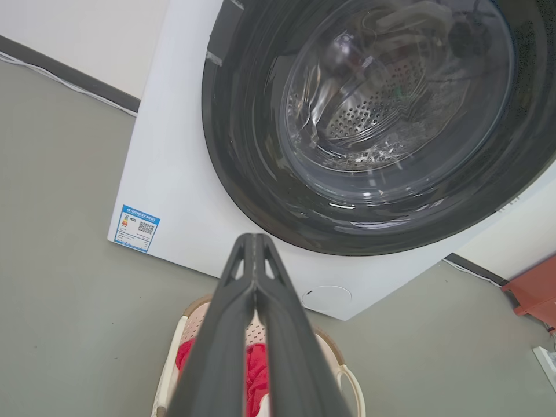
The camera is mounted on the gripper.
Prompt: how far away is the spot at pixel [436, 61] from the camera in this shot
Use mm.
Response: roughly 393 mm

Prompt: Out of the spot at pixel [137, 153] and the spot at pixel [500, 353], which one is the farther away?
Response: the spot at pixel [500, 353]

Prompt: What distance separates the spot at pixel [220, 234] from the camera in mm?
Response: roughly 531 mm

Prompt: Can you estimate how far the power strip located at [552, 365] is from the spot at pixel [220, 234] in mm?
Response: roughly 1656 mm

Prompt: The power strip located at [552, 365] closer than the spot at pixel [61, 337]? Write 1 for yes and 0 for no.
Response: 0

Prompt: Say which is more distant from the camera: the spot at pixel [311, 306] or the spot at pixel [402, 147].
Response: the spot at pixel [311, 306]

